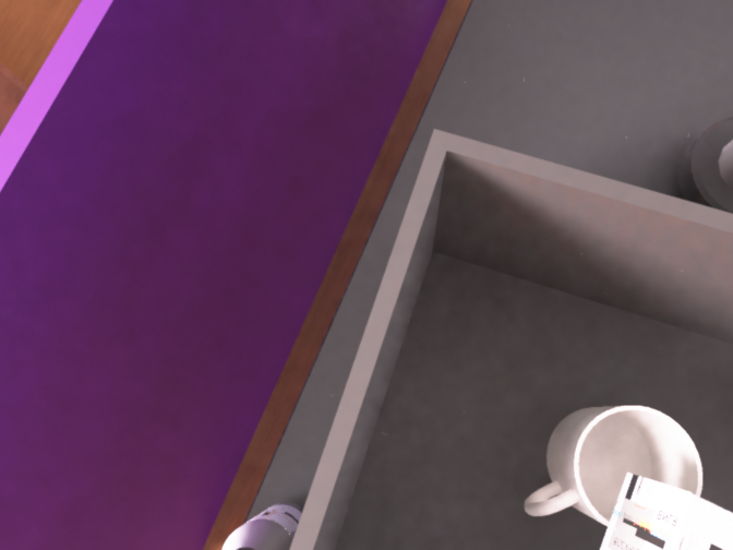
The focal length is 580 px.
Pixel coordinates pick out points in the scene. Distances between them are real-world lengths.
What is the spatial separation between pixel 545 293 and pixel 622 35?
0.951 feet

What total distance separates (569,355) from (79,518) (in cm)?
53.6

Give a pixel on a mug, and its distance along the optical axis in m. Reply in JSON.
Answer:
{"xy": [611, 458], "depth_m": 0.494}

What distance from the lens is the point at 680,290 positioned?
0.431m

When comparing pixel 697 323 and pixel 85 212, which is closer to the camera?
pixel 85 212

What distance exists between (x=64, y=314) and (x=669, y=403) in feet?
1.695

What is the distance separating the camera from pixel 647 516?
0.362m

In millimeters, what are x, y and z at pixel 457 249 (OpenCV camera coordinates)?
(82, -23, 520)

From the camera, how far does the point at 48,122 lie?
38.3 cm

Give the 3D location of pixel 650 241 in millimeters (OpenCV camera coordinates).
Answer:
(182, -21, 366)

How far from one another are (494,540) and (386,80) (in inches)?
36.02

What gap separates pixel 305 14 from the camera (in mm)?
691

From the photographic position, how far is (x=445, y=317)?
1.762 ft

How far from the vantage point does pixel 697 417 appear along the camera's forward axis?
500mm

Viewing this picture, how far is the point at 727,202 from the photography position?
511 millimetres

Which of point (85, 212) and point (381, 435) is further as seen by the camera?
point (381, 435)

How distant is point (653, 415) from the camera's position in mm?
427

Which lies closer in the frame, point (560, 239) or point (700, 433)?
point (560, 239)
